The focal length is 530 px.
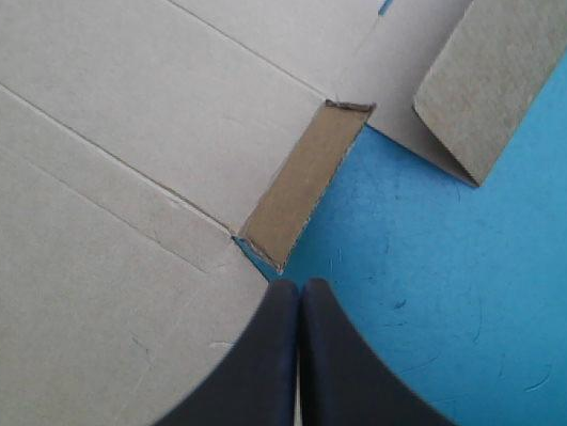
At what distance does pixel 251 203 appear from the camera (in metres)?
0.311

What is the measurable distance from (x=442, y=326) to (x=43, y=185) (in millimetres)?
247

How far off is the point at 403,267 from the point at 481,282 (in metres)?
0.045

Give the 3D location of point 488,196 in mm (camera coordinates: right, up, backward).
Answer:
(119, 9, -307)

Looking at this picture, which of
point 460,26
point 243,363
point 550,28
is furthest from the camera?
point 550,28

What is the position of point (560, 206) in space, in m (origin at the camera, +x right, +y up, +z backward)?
(0.160, 0.004, -0.306)

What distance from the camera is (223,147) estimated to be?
31.2 cm

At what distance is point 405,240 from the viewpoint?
12.15 inches

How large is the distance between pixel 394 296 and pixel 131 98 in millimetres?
194

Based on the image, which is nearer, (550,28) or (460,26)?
(460,26)

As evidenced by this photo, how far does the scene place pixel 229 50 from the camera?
1.029 feet

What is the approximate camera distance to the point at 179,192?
313 mm

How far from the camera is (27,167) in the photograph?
1.037 ft

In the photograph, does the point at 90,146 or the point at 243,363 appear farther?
the point at 90,146

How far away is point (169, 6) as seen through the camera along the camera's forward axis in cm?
31.5

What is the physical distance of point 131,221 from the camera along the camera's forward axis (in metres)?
0.314

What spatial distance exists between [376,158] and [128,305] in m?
0.168

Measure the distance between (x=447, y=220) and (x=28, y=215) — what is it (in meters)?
0.246

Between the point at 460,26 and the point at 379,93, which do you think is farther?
the point at 379,93

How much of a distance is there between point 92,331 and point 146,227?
67 mm

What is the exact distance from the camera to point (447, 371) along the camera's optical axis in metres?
0.308

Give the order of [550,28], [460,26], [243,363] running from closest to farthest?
[243,363] < [460,26] < [550,28]

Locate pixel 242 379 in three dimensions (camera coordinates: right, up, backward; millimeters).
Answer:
(-6, -25, -80)
